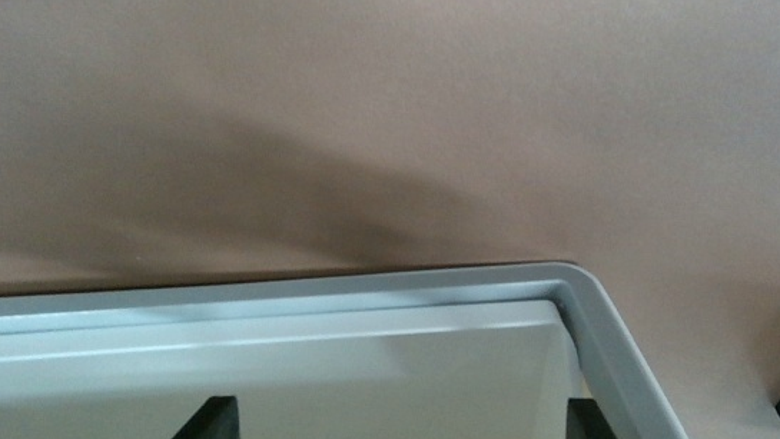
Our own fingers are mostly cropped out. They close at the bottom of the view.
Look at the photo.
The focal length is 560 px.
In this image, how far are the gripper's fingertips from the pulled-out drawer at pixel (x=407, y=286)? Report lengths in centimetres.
5.5 cm away.
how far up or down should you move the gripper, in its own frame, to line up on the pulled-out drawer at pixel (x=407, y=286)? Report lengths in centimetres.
Go 3.4 cm up.
